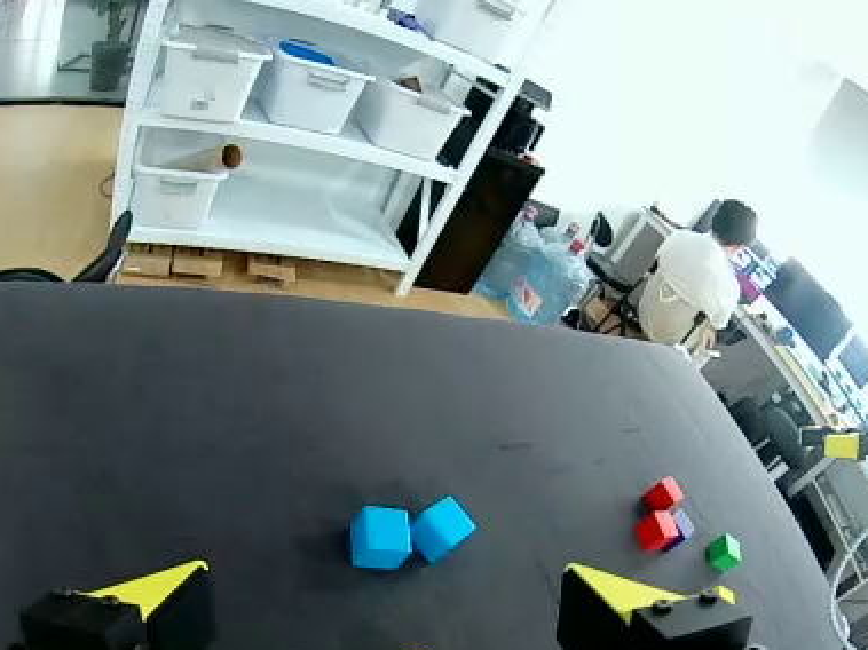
1. Any idea how wide the blue cube at (379, 527) is? A rough figure will do. Answer in a sentence.
The width across the blue cube at (379, 527) works out to 4 centimetres.
2. How far is the red cube at (653, 532) located from the blue cube at (379, 527)? A rough figure will do. Answer in a sentence.
The 3D distance between the red cube at (653, 532) and the blue cube at (379, 527) comes to 30 centimetres.
3. Which is nearer to the camera, would you say: the red cube at (653, 532) or the blue cube at (379, 527)? Answer in a sentence.
Of the red cube at (653, 532) and the blue cube at (379, 527), nearest the camera position is the blue cube.
4. How far is the small green cube at (724, 555) from me, looking through this camera? A rough figure will do. Answer in a sentence.
The scene depth at the small green cube at (724, 555) is 43 centimetres.
